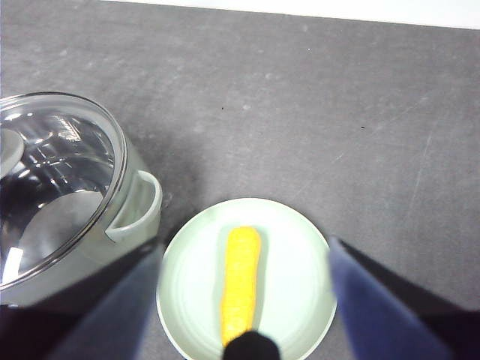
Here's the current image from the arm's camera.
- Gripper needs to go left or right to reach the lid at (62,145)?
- I'm going with left.
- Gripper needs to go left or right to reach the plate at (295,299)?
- I'm going with right.
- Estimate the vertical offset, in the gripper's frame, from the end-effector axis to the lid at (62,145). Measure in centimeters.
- The TCP, moving up or down in gripper coordinates to center on the lid at (62,145), needs to go 4.4 centimeters down.
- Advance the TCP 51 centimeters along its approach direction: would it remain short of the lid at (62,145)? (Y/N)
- N.
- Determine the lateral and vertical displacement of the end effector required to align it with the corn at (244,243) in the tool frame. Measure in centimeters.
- The gripper should go 0.1 centimeters to the left and 13.3 centimeters down.
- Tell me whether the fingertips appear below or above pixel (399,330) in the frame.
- The fingertips appear above pixel (399,330) in the frame.
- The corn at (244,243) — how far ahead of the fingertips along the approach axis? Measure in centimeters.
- Something like 21.4 centimeters.
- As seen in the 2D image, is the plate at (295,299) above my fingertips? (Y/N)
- N.
